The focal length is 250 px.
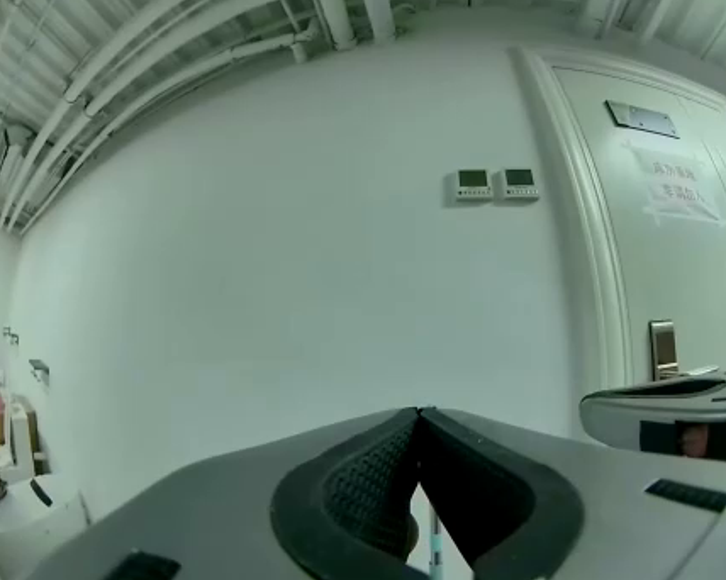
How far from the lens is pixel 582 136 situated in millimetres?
496

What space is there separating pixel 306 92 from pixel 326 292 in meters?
0.78

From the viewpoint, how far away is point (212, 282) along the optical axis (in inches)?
28.57

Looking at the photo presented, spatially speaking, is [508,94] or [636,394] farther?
[508,94]

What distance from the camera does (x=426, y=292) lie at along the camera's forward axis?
0.53 m

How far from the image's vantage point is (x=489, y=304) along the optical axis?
487 mm

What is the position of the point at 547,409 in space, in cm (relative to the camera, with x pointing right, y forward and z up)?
(36.2, 40.6, -25.0)

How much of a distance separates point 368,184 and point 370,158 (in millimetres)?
87

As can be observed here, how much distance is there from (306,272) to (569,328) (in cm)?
61.4

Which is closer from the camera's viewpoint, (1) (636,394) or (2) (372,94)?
(1) (636,394)

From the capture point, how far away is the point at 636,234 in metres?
0.41

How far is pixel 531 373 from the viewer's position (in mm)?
431

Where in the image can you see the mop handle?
[433, 557]

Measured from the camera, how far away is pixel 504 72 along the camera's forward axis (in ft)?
2.01

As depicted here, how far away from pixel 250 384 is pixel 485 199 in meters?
0.73

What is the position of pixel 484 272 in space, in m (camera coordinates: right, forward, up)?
(0.257, 0.504, 0.039)

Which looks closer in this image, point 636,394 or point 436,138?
point 636,394

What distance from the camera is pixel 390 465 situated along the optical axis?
81 mm
